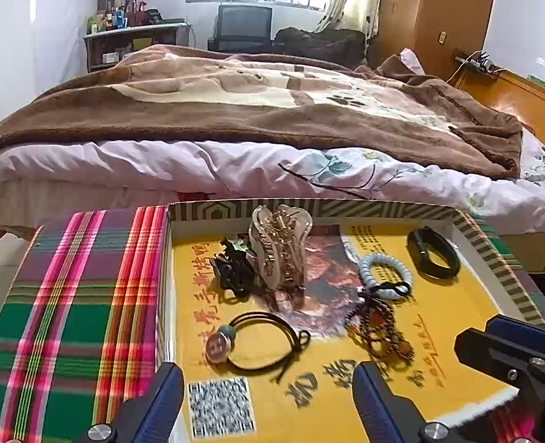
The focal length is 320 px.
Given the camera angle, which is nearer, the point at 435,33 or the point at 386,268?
the point at 386,268

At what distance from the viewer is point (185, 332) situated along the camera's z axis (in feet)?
0.695

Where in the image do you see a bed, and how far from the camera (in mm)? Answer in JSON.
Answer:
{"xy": [222, 125], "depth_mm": 650}

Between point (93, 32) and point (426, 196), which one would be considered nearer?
point (426, 196)

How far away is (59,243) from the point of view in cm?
27.5

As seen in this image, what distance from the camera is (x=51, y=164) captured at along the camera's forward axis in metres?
0.505

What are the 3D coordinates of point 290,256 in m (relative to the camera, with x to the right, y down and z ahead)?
(0.013, 0.026, 0.241)

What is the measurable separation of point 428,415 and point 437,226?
24.3cm

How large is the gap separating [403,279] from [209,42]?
8.404ft

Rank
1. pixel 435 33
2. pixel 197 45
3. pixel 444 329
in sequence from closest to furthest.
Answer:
pixel 444 329 < pixel 435 33 < pixel 197 45

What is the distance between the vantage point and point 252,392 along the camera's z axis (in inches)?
7.07

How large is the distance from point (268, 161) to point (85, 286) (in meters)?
0.410

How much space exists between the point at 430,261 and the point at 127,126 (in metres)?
0.591

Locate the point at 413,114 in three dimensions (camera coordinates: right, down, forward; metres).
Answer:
(0.560, -0.456, 1.177)

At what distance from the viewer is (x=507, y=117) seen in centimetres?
110.1

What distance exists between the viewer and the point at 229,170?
57.3cm

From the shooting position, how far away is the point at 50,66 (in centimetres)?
147.5

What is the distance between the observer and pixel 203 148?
0.589 metres
